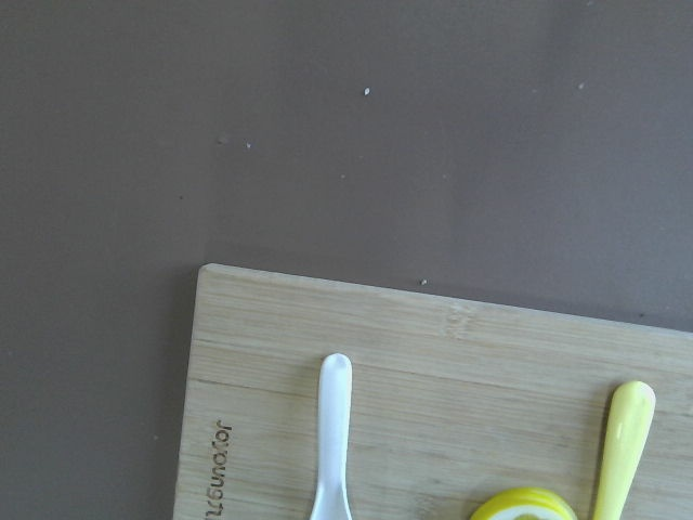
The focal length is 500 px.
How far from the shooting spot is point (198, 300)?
0.28 m

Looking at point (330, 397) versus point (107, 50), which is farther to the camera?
point (107, 50)

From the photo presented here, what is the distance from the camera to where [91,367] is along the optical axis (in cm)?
30.1

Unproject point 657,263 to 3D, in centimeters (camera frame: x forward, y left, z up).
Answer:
(27.5, -17.1, -0.3)

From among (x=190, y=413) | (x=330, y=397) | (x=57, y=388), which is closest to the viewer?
(x=330, y=397)

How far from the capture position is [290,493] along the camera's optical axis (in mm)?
281

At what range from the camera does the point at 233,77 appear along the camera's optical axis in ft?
0.91

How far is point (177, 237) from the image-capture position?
0.29m

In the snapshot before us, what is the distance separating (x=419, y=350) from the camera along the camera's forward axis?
0.27m

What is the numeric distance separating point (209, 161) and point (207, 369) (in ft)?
0.38

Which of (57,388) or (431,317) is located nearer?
(431,317)

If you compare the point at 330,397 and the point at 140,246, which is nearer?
the point at 330,397

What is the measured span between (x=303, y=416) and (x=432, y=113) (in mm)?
182

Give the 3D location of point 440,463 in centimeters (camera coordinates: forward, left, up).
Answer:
(27.5, -5.1, -11.3)

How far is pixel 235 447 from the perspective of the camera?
0.28 meters

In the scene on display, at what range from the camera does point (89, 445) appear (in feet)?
1.01

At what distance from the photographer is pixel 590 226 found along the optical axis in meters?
0.28

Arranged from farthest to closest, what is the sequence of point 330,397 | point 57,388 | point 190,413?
point 57,388
point 190,413
point 330,397

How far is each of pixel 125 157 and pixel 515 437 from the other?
26.9 cm

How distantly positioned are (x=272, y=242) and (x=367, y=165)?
2.74 inches

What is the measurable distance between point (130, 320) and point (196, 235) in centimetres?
6.5

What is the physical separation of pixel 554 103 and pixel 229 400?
0.24 metres

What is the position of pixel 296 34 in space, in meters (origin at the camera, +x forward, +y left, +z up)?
(0.274, 0.028, 0.123)
